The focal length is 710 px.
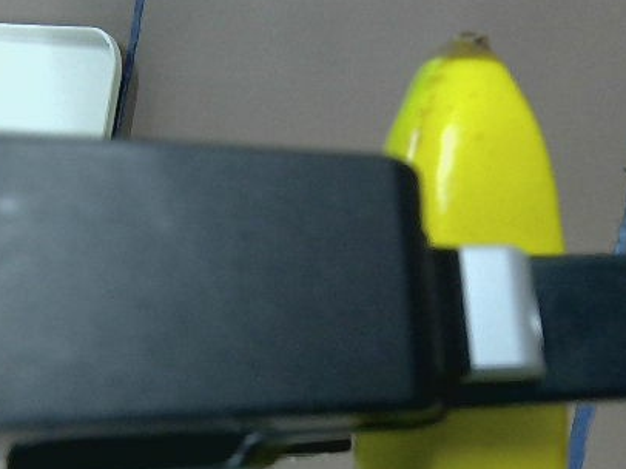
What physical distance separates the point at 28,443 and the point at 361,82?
0.414 metres

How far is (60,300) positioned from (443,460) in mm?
68

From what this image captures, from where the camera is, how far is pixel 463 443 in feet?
0.351

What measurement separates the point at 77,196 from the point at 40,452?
3.6 centimetres

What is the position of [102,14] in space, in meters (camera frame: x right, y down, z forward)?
(-0.170, -0.177, 0.610)

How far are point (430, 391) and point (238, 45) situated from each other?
48.3 cm

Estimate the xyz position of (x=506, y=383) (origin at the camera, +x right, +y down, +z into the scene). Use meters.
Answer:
(0.025, 0.019, 0.088)

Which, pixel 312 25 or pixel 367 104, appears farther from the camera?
pixel 312 25

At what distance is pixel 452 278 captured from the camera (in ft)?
0.287

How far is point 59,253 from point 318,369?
2.5 cm

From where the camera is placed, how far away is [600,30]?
1.238 ft

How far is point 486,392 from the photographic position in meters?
0.089

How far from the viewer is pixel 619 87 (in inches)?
14.53

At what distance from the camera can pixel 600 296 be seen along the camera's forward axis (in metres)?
0.091

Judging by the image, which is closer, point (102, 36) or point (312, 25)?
point (312, 25)

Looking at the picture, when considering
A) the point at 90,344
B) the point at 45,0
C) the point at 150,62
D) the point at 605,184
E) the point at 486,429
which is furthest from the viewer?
the point at 45,0

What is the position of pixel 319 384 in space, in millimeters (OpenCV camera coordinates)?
(1, 14, 66)

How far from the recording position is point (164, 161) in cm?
6.8

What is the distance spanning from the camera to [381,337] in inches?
2.70

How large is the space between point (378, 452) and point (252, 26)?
0.446 meters

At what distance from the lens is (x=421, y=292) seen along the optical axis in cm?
7.2

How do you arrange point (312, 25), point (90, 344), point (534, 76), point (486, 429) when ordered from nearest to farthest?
point (90, 344) < point (486, 429) < point (534, 76) < point (312, 25)

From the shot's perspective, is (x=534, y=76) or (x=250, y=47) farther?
(x=250, y=47)
